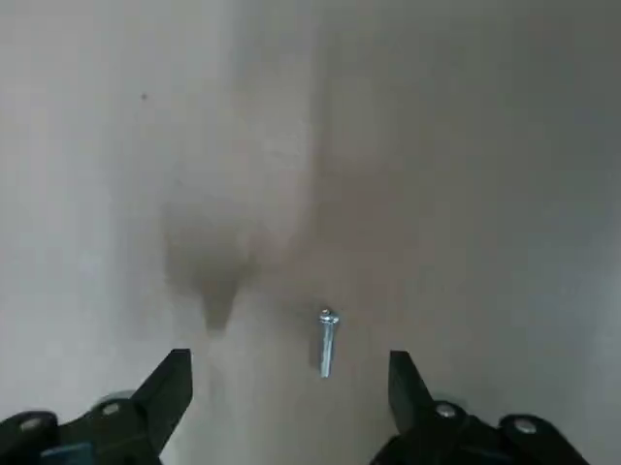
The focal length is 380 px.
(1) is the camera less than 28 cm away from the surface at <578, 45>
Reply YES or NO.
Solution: YES
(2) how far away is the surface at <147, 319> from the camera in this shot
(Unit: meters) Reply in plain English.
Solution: Seen from the camera, the surface at <147, 319> lies at a depth of 0.169 m.
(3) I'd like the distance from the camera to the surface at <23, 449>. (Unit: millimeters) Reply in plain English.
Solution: Relative to the camera, the surface at <23, 449> sits at a depth of 87 mm.
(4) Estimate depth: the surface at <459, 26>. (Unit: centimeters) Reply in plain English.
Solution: The surface at <459, 26> has a depth from the camera of 14.2 cm.
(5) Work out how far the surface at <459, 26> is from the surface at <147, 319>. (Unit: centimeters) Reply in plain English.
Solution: Straight-line distance, the surface at <459, 26> to the surface at <147, 319>: 17.8 cm.
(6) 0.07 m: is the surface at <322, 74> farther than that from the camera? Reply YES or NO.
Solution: YES
